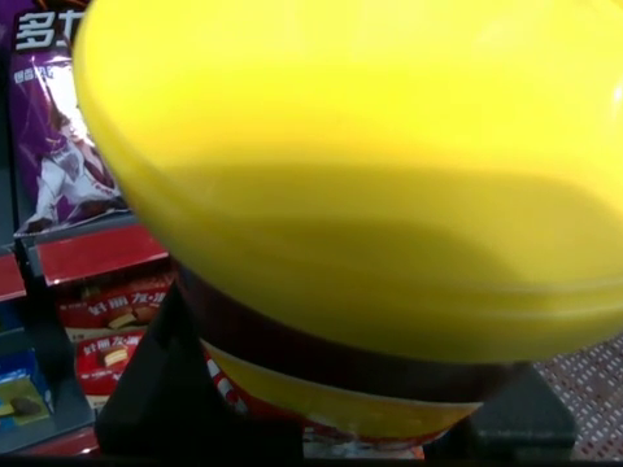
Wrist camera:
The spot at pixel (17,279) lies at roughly 36.5 cm from the camera.
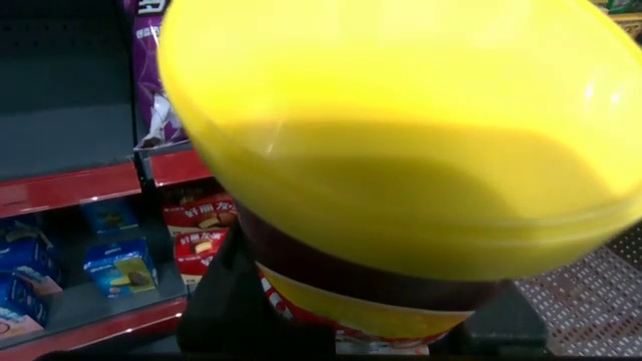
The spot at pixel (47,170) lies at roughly 38.1 cm from the camera.
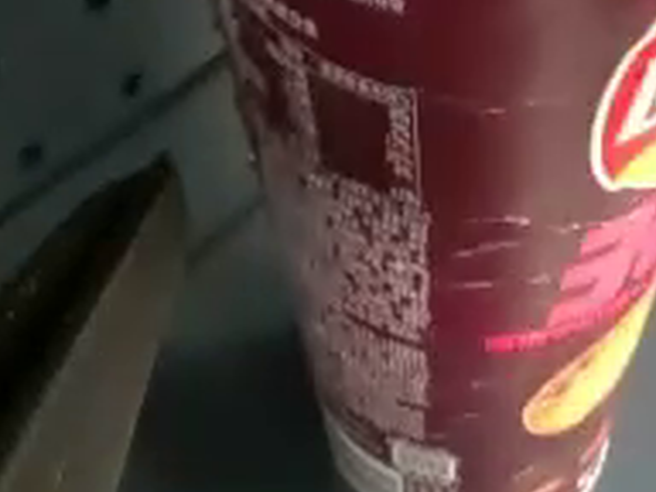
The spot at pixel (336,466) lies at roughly 26.0 cm from the camera.
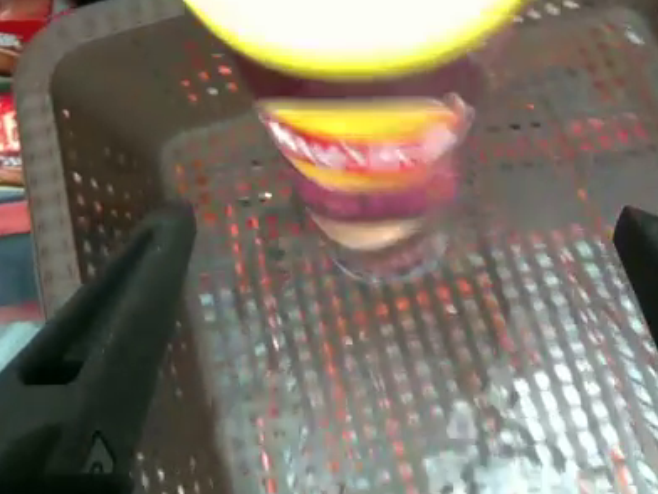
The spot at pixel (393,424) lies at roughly 28.8 cm from the camera.
